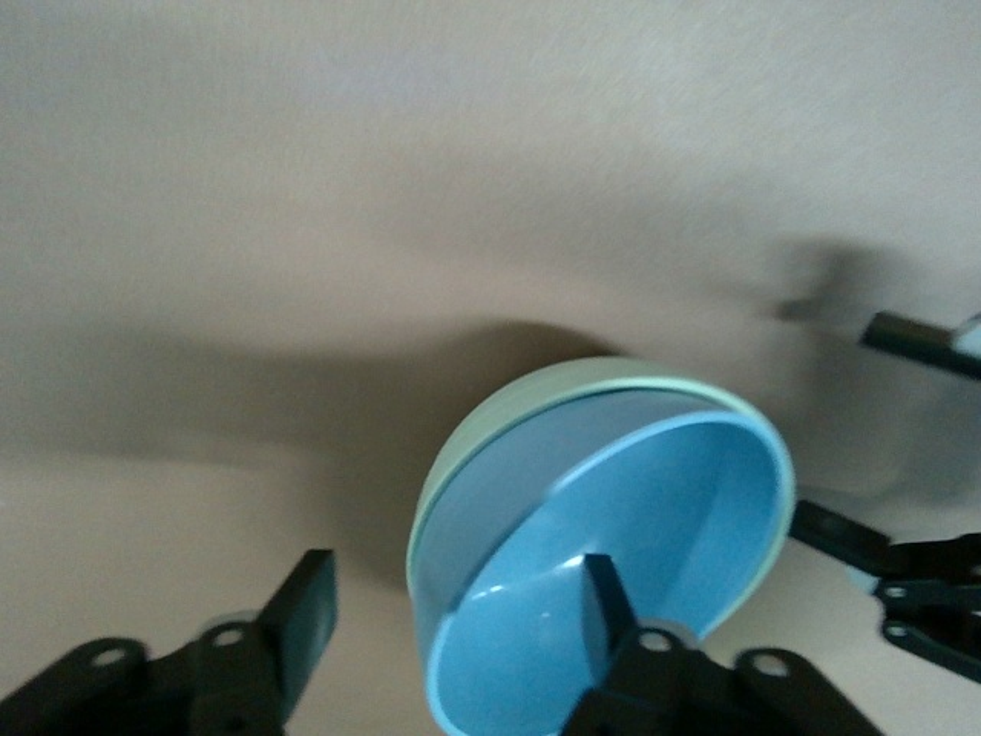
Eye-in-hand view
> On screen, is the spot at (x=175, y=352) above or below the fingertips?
The spot at (x=175, y=352) appears above the fingertips in the photo.
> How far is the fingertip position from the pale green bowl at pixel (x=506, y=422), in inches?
It measures 2.0 inches.
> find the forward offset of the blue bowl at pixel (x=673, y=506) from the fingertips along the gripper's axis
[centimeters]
Still 6.3 centimeters.
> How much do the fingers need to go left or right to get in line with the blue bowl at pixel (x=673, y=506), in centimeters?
About 7.8 centimeters right, I think.
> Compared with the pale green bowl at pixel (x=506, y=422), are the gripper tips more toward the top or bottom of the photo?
The gripper tips are closer to the bottom edge than the pale green bowl at pixel (x=506, y=422).
